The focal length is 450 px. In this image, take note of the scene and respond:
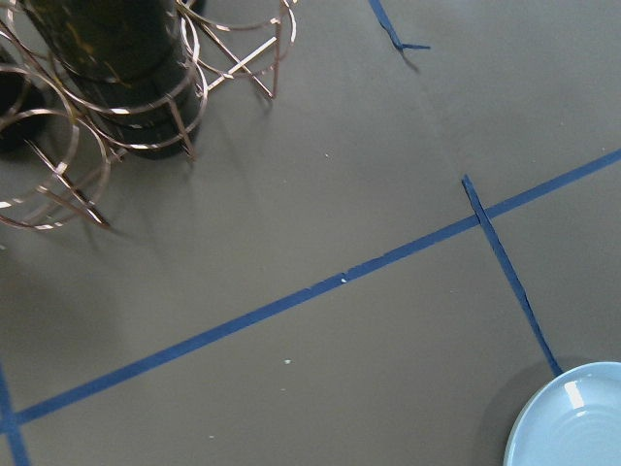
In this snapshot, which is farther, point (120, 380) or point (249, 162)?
point (249, 162)

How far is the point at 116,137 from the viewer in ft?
1.070

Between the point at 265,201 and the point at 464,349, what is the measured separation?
205 millimetres

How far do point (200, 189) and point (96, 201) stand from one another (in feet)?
0.265

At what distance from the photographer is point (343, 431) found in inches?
13.78

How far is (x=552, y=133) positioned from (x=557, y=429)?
10.30 inches

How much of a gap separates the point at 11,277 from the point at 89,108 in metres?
0.149

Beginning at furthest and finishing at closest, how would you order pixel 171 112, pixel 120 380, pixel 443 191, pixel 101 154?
pixel 443 191 > pixel 101 154 > pixel 120 380 > pixel 171 112

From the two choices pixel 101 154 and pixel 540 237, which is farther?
pixel 540 237

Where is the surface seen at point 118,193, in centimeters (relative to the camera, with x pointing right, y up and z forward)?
(-15.3, 3.4, 36.0)

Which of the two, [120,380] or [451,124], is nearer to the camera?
[120,380]

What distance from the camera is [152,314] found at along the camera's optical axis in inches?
13.67

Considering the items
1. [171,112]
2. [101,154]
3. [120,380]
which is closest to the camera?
[171,112]

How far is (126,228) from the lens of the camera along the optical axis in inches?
14.03

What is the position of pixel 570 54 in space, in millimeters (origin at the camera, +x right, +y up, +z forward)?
(255, 178, 442)

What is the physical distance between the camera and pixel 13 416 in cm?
32.2

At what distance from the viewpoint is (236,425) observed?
0.340 m

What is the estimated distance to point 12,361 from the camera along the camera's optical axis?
32.9 cm

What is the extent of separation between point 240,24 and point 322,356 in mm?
296

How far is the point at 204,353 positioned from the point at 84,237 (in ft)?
0.426

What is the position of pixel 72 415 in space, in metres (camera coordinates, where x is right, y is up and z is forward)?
(-0.174, -0.130, 0.327)

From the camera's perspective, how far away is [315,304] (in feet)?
1.198

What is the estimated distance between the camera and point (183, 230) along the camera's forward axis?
14.24 inches
